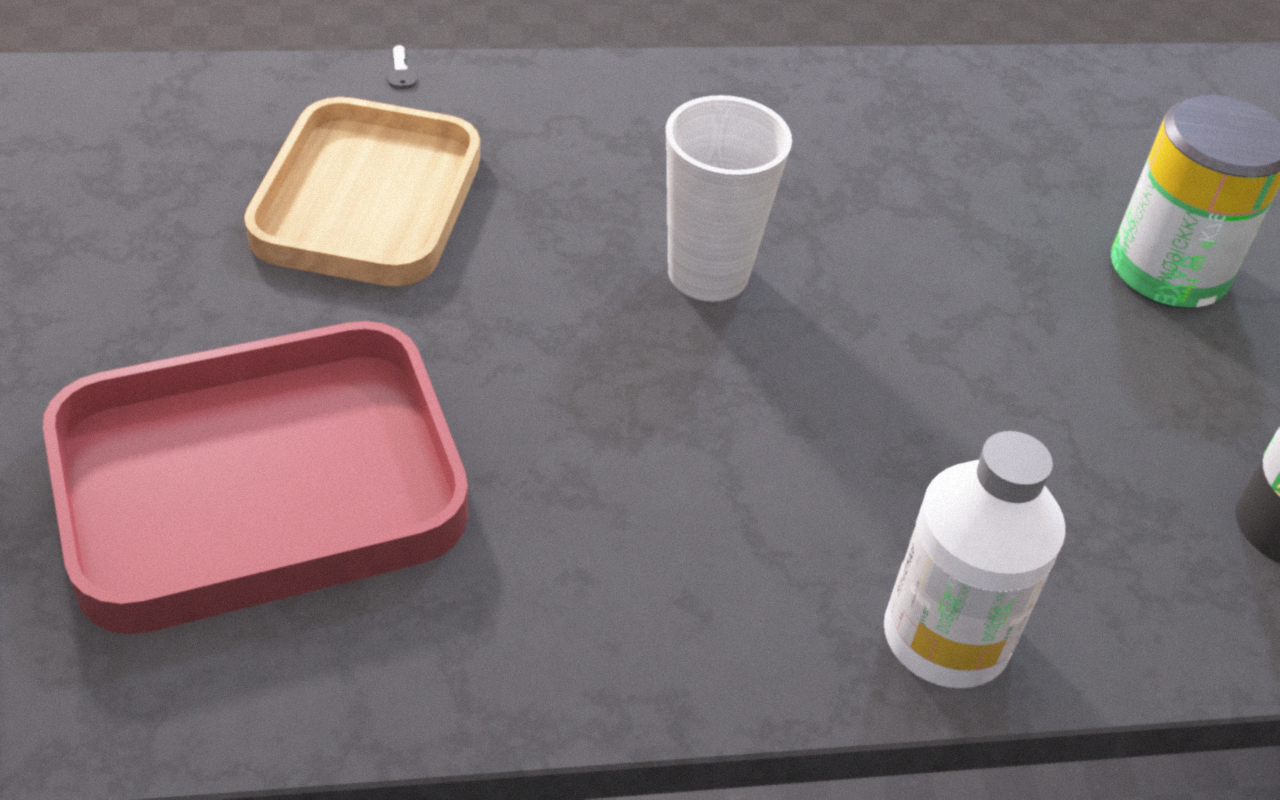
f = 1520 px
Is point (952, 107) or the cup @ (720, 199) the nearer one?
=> The cup @ (720, 199)
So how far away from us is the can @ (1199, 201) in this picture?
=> 869mm
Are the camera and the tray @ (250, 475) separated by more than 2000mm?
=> Nope
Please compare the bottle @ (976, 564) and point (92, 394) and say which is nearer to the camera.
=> The bottle @ (976, 564)
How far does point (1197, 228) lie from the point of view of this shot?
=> 881mm
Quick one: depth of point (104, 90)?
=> 995mm
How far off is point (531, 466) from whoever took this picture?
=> 806mm
